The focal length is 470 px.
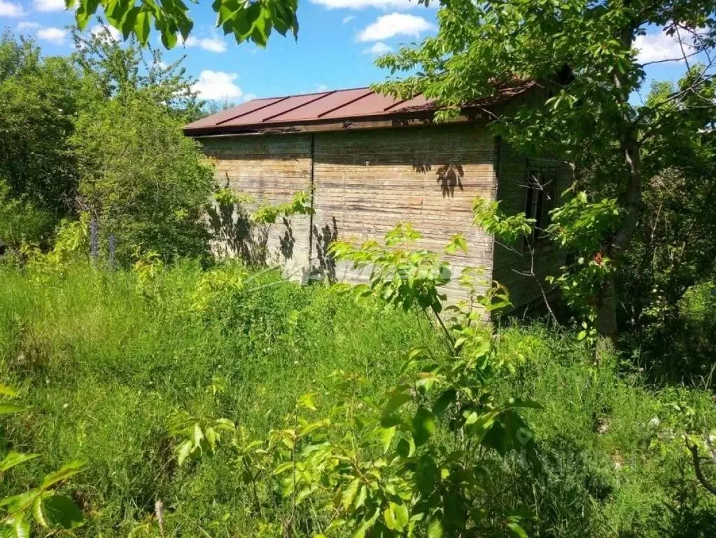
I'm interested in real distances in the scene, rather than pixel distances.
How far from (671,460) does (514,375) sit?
138cm

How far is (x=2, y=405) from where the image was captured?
1127mm

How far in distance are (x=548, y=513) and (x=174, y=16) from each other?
3.23 m

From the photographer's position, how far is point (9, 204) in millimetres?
10312

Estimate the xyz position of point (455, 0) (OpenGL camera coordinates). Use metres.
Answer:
(1.00, 2.76, -4.86)

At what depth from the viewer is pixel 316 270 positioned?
26.9ft

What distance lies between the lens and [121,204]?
8391 mm

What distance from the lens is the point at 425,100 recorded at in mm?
6840

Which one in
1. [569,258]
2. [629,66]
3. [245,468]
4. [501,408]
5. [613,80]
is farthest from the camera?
[569,258]

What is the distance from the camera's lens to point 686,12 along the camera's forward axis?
4871 mm

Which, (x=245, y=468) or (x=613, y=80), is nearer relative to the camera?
(x=245, y=468)

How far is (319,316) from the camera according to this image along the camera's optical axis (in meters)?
5.98

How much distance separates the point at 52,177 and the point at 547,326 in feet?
40.1

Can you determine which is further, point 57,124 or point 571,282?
point 57,124

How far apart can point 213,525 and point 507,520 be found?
64.7 inches

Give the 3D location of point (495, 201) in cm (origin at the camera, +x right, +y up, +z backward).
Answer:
(170, 83, -584)

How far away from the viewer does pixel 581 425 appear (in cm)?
385

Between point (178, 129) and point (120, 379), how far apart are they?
19.6 ft

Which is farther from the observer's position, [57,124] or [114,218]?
[57,124]

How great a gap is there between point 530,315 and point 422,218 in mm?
2431

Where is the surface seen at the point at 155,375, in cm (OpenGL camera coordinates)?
(-181, -96, -423)

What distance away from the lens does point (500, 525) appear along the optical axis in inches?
78.4

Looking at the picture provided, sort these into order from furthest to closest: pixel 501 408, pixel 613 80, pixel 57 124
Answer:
1. pixel 57 124
2. pixel 613 80
3. pixel 501 408
